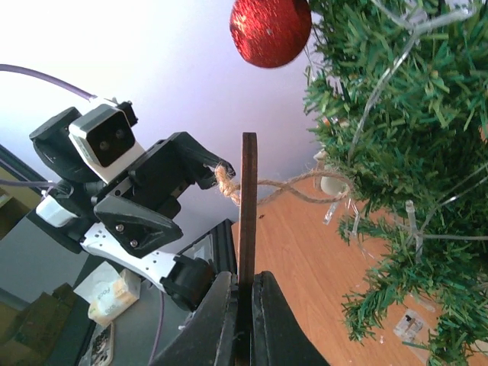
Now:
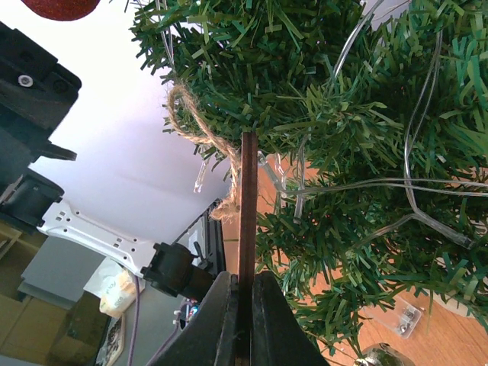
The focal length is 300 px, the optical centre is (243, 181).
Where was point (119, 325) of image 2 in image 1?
[107, 334]
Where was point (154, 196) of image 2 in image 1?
hidden
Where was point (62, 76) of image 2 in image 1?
moved
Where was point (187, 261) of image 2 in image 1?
[209, 274]
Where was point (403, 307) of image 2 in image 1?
hidden
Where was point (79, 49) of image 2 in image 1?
[129, 57]
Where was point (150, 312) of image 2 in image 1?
[147, 324]
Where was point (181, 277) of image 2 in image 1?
[201, 293]
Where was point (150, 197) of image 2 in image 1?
hidden
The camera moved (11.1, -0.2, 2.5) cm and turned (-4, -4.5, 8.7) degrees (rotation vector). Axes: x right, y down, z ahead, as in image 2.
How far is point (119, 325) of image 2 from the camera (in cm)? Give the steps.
Same point in image 1: (107, 334)
Lens distortion: small
With the camera's turn undone = (107, 334) rotated by (4, 4.5, -8.7) degrees = (160, 320)
Shift in x = 160 - 119 = 41 px
Pixels from centre = 160 - 243 = -83 px
Depth = (focal length * move right - pixels from centre * move ahead) / shift = (300 * 11.1 - (-83) * 2.5) / 41 = (3330 - (-207.5)) / 41 = 3537.5 / 41 = 86.3 cm
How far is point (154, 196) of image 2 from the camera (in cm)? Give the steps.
Same point in image 1: hidden, so can't triangulate
Estimated depth: about 85.3 cm
